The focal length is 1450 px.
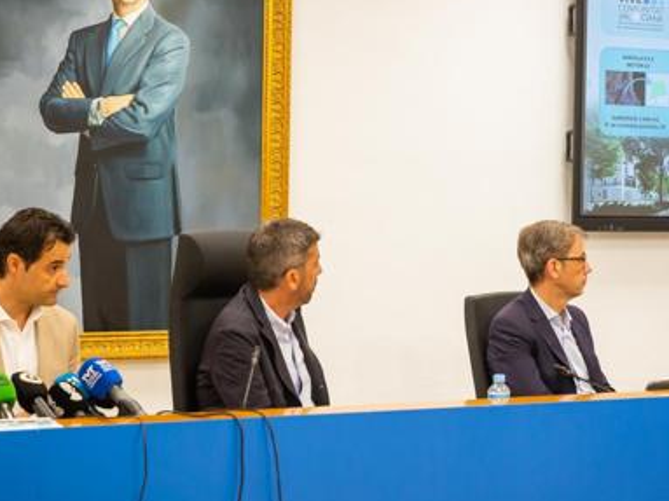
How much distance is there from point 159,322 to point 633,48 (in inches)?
88.2

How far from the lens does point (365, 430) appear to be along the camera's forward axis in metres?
3.02

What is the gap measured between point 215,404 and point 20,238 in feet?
2.06

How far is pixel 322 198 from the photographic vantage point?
546cm

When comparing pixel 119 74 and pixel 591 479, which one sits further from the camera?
pixel 119 74

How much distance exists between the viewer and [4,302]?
11.5 ft

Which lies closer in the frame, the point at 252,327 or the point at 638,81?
the point at 252,327

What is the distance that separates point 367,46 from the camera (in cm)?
551

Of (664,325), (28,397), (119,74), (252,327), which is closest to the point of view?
(28,397)

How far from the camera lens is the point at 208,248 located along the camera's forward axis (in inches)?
147

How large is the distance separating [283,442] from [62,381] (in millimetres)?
466

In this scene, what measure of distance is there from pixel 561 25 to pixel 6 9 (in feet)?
7.29

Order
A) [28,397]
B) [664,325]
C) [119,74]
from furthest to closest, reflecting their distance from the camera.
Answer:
1. [664,325]
2. [119,74]
3. [28,397]

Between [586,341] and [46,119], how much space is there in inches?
78.2

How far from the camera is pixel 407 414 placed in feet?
10.1

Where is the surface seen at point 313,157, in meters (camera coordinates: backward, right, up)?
(-5.43, -0.08, 0.35)

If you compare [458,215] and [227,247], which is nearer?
[227,247]

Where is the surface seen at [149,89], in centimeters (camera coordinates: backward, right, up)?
(-513, -65, 57)

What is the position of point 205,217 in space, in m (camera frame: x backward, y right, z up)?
(-5.20, -0.46, 0.12)

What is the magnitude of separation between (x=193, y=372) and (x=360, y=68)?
2.11 m

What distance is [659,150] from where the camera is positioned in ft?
19.5

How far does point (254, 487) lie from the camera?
9.56ft

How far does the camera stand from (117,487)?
279 centimetres
